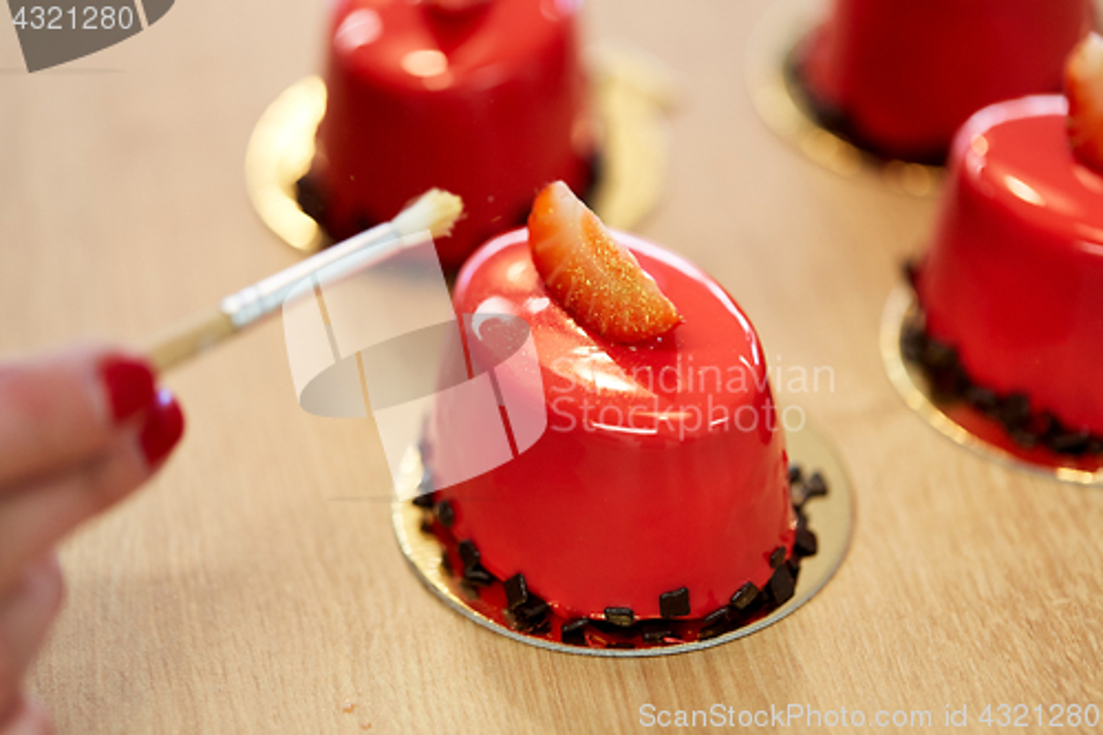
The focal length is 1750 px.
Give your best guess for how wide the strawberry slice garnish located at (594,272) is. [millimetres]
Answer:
15 millimetres.
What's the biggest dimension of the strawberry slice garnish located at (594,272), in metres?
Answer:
0.031 metres.
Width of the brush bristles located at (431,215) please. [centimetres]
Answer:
0.8 centimetres.
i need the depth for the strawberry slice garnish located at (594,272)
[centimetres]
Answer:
30.3 centimetres.
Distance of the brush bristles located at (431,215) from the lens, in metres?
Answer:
0.315 metres.
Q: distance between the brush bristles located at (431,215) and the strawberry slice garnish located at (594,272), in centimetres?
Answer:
3.3 centimetres.
